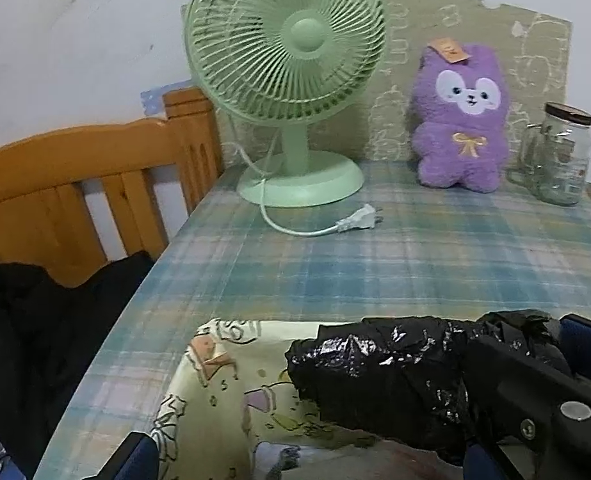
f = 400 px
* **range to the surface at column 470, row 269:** 35.0 centimetres
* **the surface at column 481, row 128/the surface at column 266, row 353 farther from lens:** The surface at column 481, row 128
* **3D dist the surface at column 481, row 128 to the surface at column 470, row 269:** 22.7 centimetres
